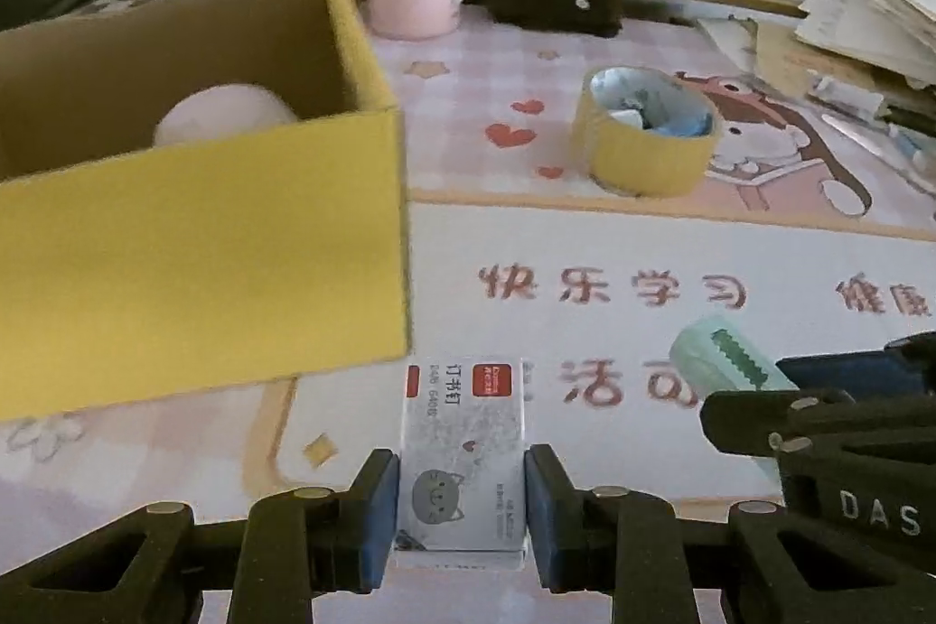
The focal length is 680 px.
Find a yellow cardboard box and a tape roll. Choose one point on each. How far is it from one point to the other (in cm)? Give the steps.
Yellow cardboard box: pixel (24, 261), depth: about 20.5 cm
Tape roll: pixel (662, 159), depth: about 37.7 cm
Offset across the image: about 28.1 cm
Depth offset = 37.7 - 20.5 = 17.2 cm
Total distance = sqrt(offset across the image^2 + depth offset^2) = sqrt(28.1^2 + 17.2^2) = 32.9 cm
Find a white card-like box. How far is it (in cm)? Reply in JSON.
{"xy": [462, 457], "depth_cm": 15.2}
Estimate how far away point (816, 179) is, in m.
0.424
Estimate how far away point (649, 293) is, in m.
0.331
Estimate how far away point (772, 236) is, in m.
0.371
